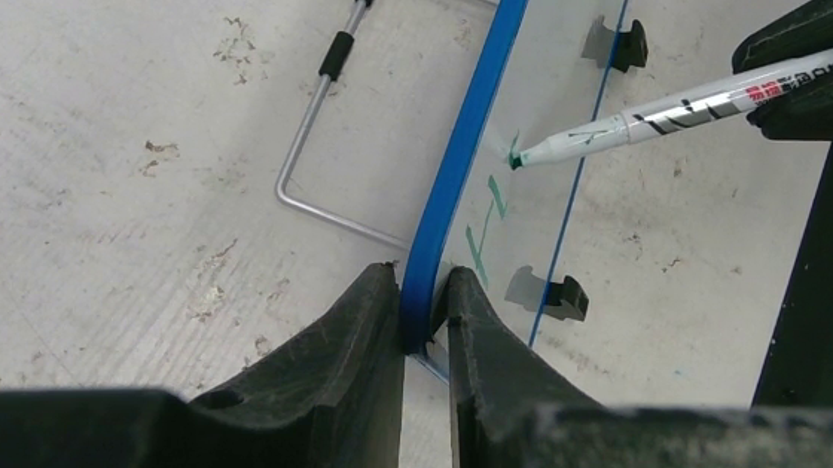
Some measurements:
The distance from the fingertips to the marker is ten centimetres.
